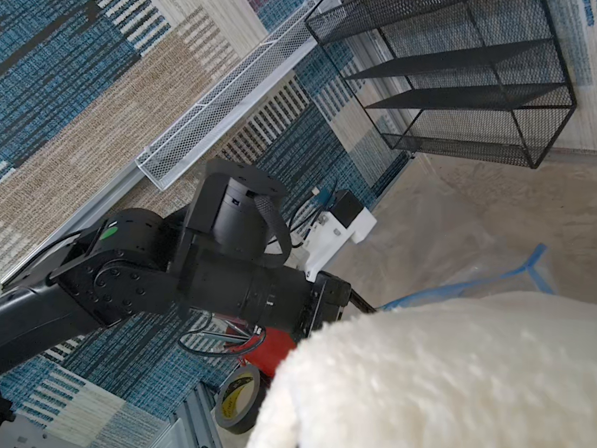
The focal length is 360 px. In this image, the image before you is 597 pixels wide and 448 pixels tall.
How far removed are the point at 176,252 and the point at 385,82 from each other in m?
0.669

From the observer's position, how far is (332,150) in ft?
2.760

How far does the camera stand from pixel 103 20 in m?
0.613

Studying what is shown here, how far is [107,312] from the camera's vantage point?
0.994 ft

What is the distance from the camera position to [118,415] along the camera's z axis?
769 mm

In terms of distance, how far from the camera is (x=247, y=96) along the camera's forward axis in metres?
0.660

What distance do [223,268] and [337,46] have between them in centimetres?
63.4

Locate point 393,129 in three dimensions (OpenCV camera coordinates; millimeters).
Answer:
(218, -200, 811)

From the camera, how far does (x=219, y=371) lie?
2.758 feet

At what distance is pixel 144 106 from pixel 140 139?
5.3cm

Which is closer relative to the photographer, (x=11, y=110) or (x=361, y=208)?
(x=361, y=208)

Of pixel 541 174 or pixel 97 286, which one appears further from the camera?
pixel 541 174

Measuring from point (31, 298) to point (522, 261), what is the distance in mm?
570

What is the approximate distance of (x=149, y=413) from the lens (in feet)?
2.613

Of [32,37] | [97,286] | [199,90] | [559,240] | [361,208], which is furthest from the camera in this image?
[199,90]

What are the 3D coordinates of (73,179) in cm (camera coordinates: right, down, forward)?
(-37.0, -7.0, 64.5)

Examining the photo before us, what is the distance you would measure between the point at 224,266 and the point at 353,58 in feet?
2.126

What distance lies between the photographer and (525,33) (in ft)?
1.680

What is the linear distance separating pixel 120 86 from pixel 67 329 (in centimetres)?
46.2

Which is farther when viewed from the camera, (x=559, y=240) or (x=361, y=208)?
(x=559, y=240)

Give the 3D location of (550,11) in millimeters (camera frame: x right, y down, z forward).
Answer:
(348, -273, 473)

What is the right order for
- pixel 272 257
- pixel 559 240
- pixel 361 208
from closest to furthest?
1. pixel 272 257
2. pixel 361 208
3. pixel 559 240

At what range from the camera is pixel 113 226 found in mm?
311
